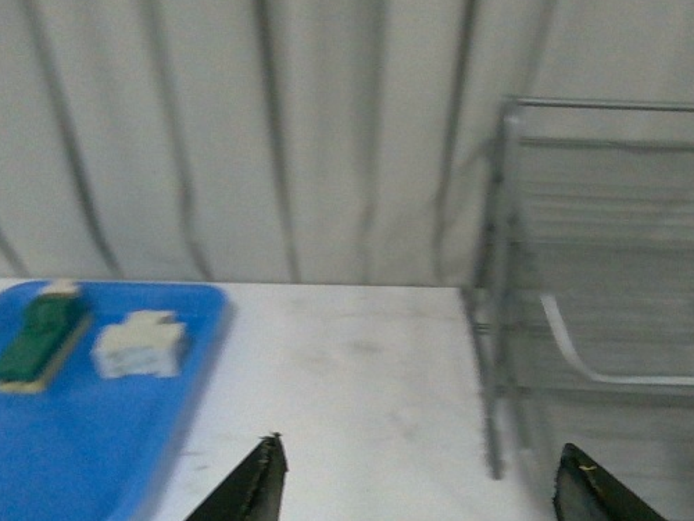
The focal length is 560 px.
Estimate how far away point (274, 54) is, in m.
0.507
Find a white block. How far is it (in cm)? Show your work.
Pixel: (138, 346)
Endpoints: (94, 345), (182, 343)
Size in pixels = √((182 − 94)² + (345 − 343)²) = 88 px
True size ≈ 8.6 cm
Distance from the camera = focal length × true size ÷ size in pixels = 560 × 8.6 ÷ 88 = 54.7 cm
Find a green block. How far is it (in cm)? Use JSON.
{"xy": [39, 341], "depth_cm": 56.3}
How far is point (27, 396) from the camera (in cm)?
53.2
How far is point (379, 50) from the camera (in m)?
0.502
